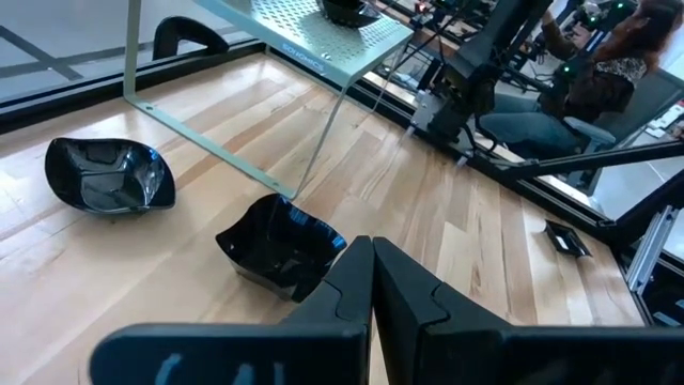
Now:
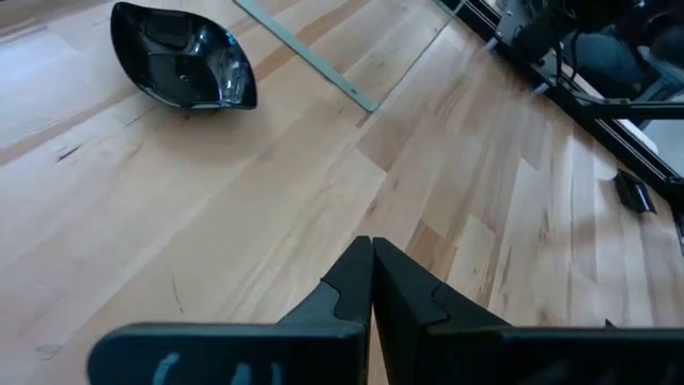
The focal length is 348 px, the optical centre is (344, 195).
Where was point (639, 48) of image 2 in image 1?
[565, 119]
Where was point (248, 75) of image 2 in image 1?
[165, 181]
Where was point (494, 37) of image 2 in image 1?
[410, 125]
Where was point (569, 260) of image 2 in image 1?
[506, 311]
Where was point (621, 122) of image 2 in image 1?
[542, 179]
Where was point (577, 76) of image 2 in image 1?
[498, 147]
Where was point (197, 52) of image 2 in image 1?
[124, 169]
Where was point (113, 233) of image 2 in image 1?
[21, 332]
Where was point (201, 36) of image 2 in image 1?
[128, 156]
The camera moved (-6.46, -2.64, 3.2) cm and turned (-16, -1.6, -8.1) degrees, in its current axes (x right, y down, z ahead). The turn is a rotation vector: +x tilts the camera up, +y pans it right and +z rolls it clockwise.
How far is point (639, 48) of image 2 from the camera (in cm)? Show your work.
Same point in image 1: (565, 119)
Lens distortion: small
Without the rotation = (565, 119) rotated by (16, 1.6, 8.1) degrees = (618, 44)
Parallax in x = 618 − 639 = -21 px
Pixels from centre = 618 − 344 = 274 px
Depth = (focal length × move right − pixels from centre × move ahead) ÷ parallax = (348 × (-6.46) − 274 × 3.2) ÷ (-21) = (-2248.08 − 876.8) ÷ (-21) = -3124.88 ÷ (-21) = 148.8 cm
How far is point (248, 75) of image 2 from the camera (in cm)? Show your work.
Same point in image 1: (165, 181)
Lens distortion: small
Without the rotation = (165, 181) rotated by (16, 1.6, 8.1) degrees = (177, 55)
Parallax in x = 177 − 248 = -71 px
Pixels from centre = 177 − 344 = -167 px
Depth = (focal length × move right − pixels from centre × move ahead) ÷ parallax = (348 × (-6.46) − (-167) × 3.2) ÷ (-71) = (-2248.08 − (-534.4)) ÷ (-71) = -1713.68 ÷ (-71) = 24.1 cm
